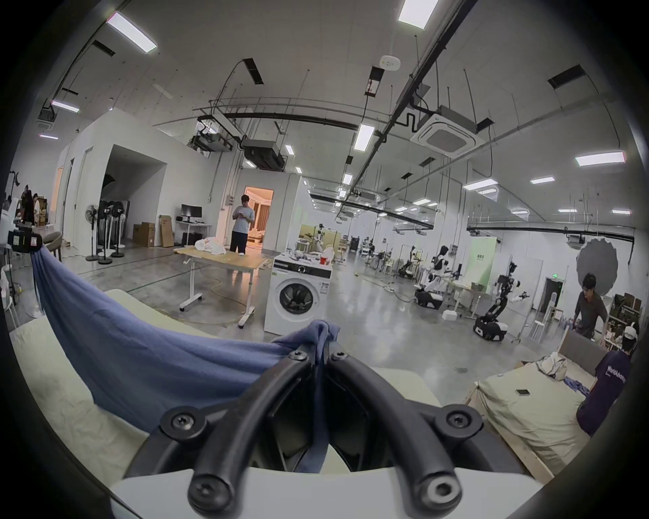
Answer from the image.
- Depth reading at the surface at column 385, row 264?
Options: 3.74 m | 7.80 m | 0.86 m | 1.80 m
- 7.80 m
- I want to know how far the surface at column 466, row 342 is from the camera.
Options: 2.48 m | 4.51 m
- 2.48 m
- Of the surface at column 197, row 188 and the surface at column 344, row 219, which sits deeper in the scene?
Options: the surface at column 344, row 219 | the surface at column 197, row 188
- the surface at column 344, row 219
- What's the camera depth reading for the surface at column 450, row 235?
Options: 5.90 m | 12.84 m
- 5.90 m
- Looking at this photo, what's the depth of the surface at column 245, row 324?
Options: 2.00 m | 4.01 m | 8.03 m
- 2.00 m
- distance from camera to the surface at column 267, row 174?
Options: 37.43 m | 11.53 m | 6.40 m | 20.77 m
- 6.40 m
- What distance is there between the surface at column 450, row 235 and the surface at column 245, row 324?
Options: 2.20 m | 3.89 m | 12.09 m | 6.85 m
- 6.85 m
